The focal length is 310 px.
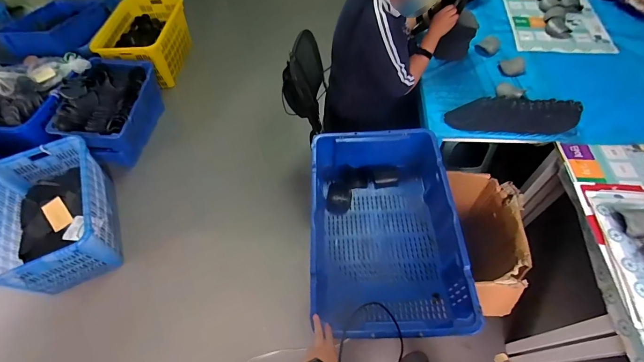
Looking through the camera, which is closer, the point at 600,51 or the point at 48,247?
the point at 600,51

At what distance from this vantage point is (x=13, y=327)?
1.57m

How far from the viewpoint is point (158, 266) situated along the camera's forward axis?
6.392 ft

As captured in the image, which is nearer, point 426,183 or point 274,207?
point 426,183

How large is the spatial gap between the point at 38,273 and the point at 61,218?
36.8 cm

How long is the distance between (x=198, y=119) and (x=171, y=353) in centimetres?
156.3

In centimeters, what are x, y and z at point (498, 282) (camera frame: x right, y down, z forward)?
(56.6, 32.7, 100.3)

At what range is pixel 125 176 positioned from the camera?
2.02 m

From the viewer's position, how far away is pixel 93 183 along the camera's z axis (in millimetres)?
1696

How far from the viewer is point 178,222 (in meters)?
2.08

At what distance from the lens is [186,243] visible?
6.790 ft

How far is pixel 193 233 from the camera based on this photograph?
2.11 metres

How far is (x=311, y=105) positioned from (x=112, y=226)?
128.5 cm

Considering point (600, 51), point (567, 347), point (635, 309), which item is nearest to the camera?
point (635, 309)

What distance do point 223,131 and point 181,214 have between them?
2.155 ft

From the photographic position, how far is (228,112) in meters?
2.36

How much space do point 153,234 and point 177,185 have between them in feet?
1.17

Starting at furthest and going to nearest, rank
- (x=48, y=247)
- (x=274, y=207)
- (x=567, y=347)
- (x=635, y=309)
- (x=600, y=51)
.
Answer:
(x=274, y=207)
(x=48, y=247)
(x=600, y=51)
(x=567, y=347)
(x=635, y=309)

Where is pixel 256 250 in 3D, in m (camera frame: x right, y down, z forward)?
(-0.465, 0.498, 2.209)

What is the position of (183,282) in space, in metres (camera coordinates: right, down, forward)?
(-0.891, 0.653, 1.982)

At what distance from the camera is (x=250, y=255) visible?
7.188 ft

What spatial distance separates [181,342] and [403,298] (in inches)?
58.74

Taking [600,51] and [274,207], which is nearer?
[600,51]
